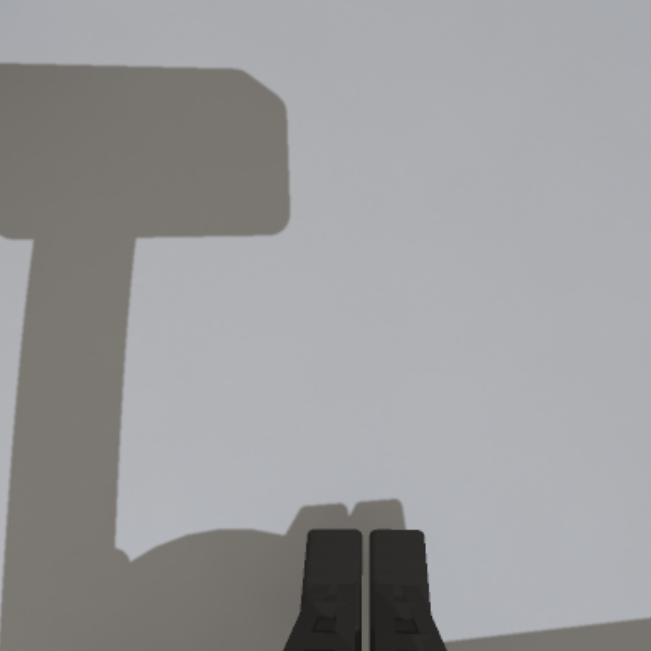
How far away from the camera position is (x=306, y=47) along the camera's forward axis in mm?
138

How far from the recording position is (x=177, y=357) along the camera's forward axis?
0.409 ft

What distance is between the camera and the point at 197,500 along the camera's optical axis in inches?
4.78

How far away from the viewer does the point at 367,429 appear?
0.418ft

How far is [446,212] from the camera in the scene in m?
0.136

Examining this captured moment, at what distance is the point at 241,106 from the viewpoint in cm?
13.4

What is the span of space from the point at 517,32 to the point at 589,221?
3.8cm

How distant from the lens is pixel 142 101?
131 millimetres

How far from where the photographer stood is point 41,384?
0.121 meters

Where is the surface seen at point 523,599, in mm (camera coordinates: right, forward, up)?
(31, 126, -43)

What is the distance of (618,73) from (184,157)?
8.2cm

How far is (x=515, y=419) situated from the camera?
0.432 feet

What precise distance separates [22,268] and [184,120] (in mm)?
35

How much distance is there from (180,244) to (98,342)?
20mm

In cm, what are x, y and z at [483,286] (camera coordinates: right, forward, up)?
(2.7, 13.5, 0.7)

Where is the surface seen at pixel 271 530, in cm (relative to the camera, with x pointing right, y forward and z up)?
(-0.8, 12.2, -3.1)
